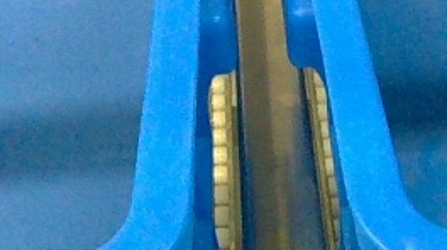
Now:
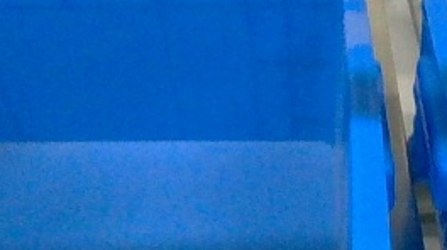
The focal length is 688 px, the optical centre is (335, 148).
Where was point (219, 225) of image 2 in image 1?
[63, 86]
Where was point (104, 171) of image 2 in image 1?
out of view
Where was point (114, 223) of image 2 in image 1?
out of view
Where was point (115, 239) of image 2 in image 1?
out of view
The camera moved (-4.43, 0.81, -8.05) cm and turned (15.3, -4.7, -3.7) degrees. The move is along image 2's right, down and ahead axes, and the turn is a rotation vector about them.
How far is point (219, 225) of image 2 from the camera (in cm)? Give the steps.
Match in image 1: (63, 86)
Lens distortion: small
Corrected for the turn = (63, 86) rotated by (-15.3, 4.7, 3.7) degrees = (123, 255)
Parallax in x = 123 - 219 = -96 px
Pixels from centre = 123 - 335 = -212 px
Depth = (focal length * move right - pixels from centre * move ahead) / parallax = (688 * (-4.43) - (-212) * (-8.05)) / (-96) = (-3047.84 - 1706.6) / (-96) = -4754.44 / (-96) = 49.5 cm
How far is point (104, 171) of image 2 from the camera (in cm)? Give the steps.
Match in image 1: out of view, so can't triangulate
Depth by eye ~ 53.2 cm
